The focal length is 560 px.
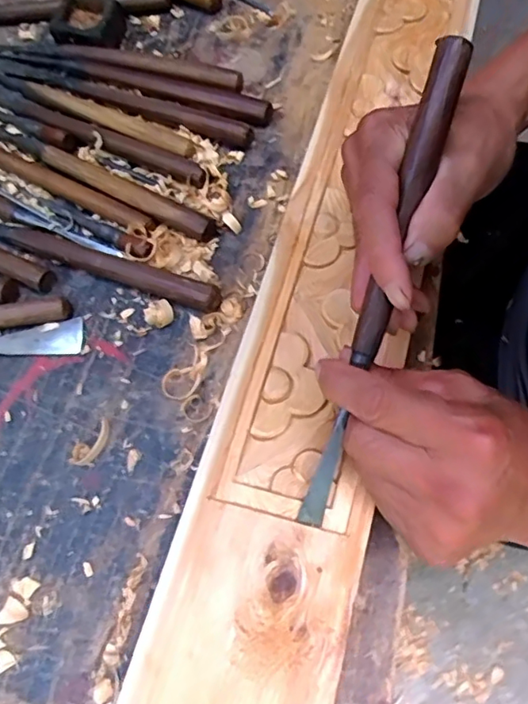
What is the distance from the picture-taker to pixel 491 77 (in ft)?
0.942

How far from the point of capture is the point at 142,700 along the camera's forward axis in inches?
10.78

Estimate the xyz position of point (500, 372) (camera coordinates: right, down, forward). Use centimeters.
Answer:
(19.3, 1.6, 43.4)

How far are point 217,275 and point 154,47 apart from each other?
9.66 inches

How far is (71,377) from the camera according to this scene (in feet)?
1.245

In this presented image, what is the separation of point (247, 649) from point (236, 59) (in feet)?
1.434

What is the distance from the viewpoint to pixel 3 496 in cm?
35.7

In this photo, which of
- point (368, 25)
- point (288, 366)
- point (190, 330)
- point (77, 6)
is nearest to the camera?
point (288, 366)

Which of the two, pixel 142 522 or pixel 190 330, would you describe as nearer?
pixel 142 522

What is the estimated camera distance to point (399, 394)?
0.251 m

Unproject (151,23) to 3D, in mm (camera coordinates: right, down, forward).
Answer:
(-98, -293, 492)

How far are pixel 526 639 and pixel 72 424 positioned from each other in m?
0.620

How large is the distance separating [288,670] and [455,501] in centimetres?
11.5

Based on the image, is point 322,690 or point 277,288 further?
point 277,288

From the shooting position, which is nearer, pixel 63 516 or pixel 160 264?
pixel 63 516

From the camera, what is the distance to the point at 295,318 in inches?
13.23

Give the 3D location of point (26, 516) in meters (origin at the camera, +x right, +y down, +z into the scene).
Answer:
(-0.135, 0.094, 0.351)

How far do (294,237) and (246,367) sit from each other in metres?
0.093

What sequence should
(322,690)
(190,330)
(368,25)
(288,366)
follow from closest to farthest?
(322,690) < (288,366) < (190,330) < (368,25)

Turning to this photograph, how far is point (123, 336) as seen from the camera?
0.384m

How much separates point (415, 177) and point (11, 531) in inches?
11.78

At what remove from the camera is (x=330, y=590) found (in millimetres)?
282

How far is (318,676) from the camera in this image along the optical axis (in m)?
0.271
